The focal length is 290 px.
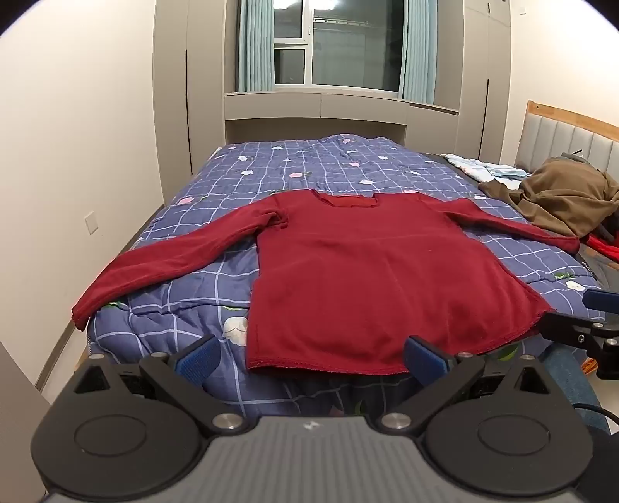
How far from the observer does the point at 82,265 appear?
1020mm

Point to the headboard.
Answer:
(572,131)

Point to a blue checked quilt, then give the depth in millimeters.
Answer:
(310,166), 976 millimeters

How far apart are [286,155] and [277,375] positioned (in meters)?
1.068

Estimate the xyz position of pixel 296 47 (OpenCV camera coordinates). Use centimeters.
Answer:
(-15.1, -199.4, 203.1)

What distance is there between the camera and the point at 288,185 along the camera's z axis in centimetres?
76.7

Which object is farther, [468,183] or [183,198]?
[468,183]

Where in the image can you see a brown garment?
(561, 201)

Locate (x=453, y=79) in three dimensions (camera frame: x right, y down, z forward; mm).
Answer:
(1188, -1601, 1834)

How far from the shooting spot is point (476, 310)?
1.010ft

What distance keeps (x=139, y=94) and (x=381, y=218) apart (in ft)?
6.084

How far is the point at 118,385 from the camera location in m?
0.064

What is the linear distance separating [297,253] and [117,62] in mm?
1704

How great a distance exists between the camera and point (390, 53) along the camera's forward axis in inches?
88.01

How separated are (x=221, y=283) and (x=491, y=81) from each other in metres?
2.666

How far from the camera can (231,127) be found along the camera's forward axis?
1.903 meters

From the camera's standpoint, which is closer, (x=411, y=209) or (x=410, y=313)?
(x=410, y=313)

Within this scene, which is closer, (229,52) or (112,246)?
(112,246)

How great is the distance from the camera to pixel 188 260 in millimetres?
406

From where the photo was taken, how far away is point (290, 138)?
6.640 feet
